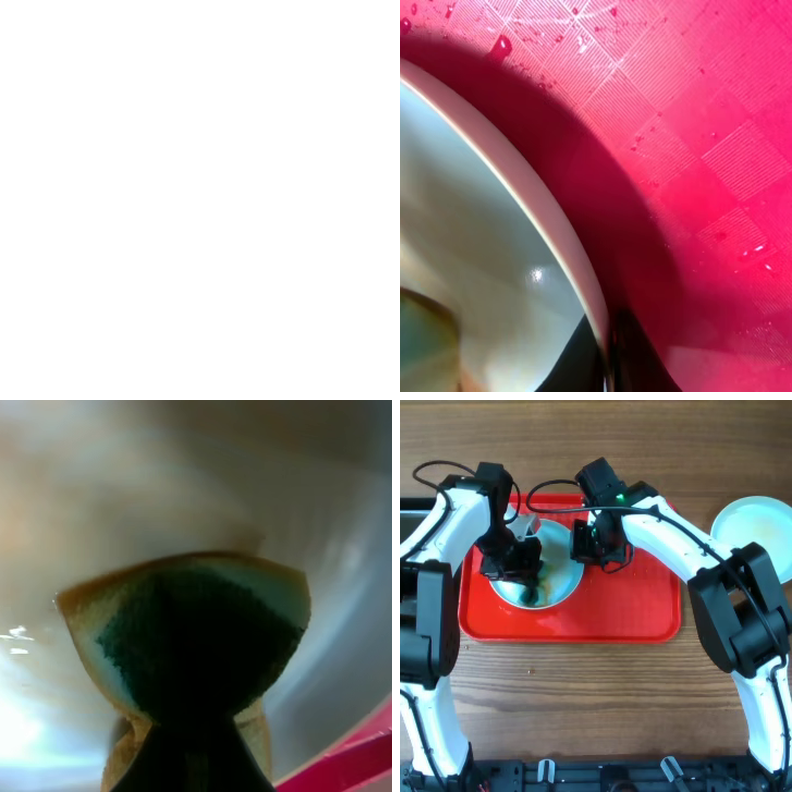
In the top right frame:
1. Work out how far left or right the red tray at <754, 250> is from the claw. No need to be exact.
right by 3 centimetres
